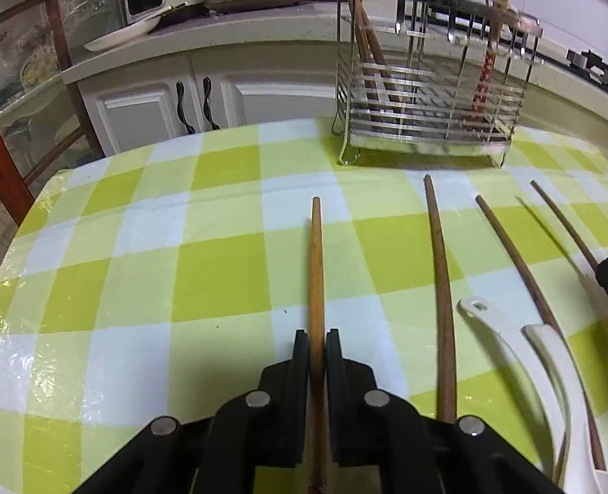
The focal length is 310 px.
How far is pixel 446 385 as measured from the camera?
4.73 inches

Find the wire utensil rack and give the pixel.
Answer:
(433, 101)

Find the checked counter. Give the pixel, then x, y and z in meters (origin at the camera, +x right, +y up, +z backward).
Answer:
(145,285), at (-0.098, -0.022, -0.170)

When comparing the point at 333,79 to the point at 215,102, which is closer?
the point at 333,79

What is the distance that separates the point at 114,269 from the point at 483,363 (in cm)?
23.0

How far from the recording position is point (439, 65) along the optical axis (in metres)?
0.36

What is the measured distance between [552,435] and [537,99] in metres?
0.47

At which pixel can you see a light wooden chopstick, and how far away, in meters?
(316, 265), 0.161 meters

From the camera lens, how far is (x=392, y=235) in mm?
188

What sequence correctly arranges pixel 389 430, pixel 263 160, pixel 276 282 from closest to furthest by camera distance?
pixel 389 430
pixel 276 282
pixel 263 160

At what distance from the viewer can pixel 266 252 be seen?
7.20 inches

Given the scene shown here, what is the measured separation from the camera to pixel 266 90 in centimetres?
48.7

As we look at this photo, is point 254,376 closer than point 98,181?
Yes

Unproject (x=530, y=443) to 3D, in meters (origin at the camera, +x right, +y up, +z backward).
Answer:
(0.109, -0.093, -0.095)

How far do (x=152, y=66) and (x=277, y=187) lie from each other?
49.8 centimetres

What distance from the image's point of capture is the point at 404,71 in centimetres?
17.9

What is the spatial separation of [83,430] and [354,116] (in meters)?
0.27

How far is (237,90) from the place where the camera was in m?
0.50

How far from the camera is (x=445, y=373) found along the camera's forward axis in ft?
0.41

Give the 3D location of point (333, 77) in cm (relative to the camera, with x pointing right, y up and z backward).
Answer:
(4.4, 27.3, -43.9)

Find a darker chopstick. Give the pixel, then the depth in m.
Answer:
(440, 285), 0.158 m
